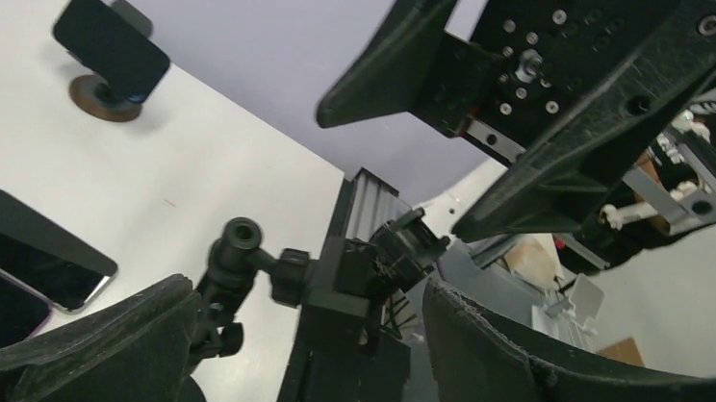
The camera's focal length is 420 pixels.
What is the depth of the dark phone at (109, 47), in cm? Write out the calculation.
True size ≈ 7.3 cm
Edge pixels: (92, 69), (129, 24)
Size in the image = √((129 − 92)² + (69 − 24)²) = 58 px
Distance = focal length × true size ÷ size in the image = 420 × 7.3 ÷ 58 = 52.9 cm
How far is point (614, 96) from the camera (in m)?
0.160
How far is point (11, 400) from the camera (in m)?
0.063
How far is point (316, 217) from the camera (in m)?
0.667
